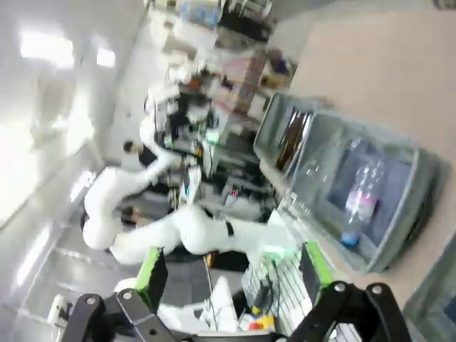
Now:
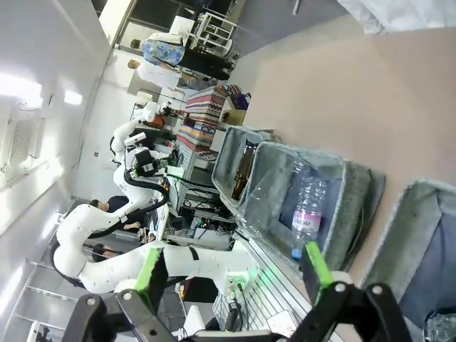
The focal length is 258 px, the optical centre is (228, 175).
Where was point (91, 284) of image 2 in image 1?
[119, 253]
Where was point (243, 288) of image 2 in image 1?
[277, 265]
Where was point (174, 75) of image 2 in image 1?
[211, 37]
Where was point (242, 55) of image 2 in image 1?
[282, 20]
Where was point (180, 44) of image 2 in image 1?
[218, 6]
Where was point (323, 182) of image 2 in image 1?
[382, 162]
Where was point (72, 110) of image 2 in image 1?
[104, 70]
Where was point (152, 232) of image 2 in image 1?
[182, 197]
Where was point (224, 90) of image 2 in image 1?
[264, 54]
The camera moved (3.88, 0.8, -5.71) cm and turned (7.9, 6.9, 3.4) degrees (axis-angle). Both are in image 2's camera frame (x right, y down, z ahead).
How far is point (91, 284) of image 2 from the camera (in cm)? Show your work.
Match in image 1: (119, 253)
Lens distortion: too large to triangulate
Depth ≈ 72.1 cm
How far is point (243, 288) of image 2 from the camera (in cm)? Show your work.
Match in image 1: (277, 265)
Lens distortion: too large to triangulate
Depth ≈ 92.2 cm
